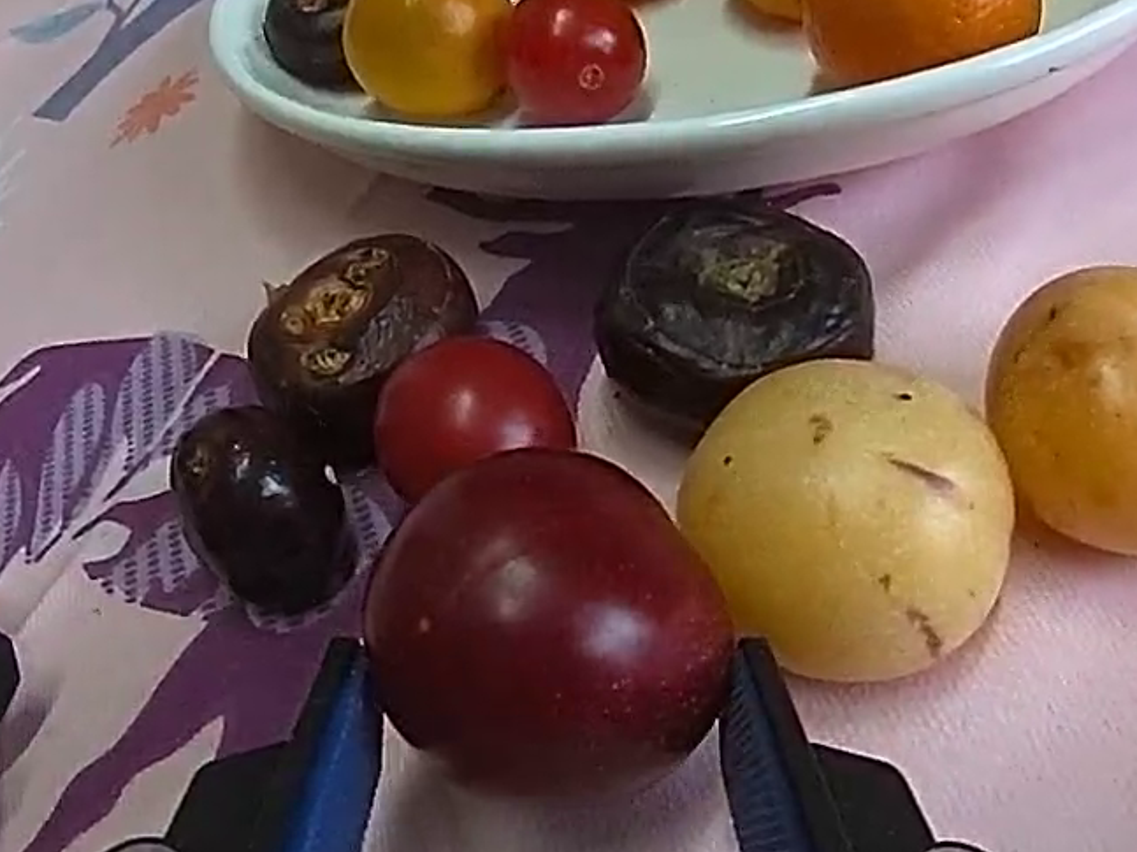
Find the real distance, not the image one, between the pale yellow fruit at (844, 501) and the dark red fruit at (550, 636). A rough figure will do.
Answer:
4 cm
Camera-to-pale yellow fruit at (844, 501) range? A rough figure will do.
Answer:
12 cm
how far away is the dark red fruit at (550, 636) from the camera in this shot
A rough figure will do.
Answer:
11 cm
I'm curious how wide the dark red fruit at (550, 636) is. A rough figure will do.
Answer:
4 cm
